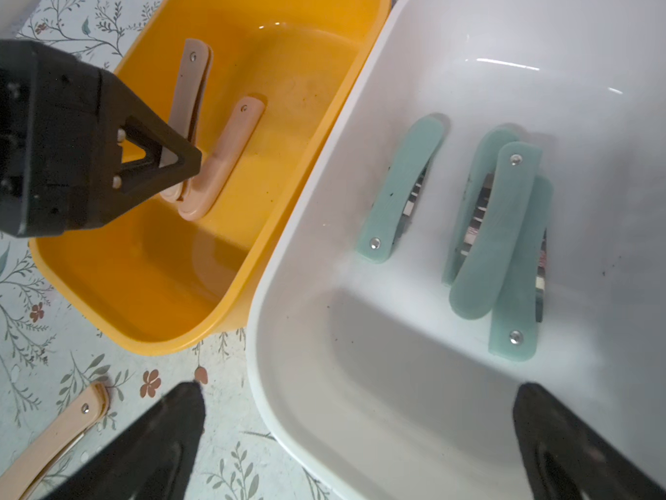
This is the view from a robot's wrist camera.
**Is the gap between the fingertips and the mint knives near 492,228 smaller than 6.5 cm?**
No

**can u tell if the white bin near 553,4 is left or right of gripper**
For the white bin near 553,4, it's right.

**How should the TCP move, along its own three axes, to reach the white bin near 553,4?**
You'd move 10.8 cm to the right, 10.5 cm up and 15.3 cm forward.

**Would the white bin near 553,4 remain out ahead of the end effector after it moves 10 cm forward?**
Yes

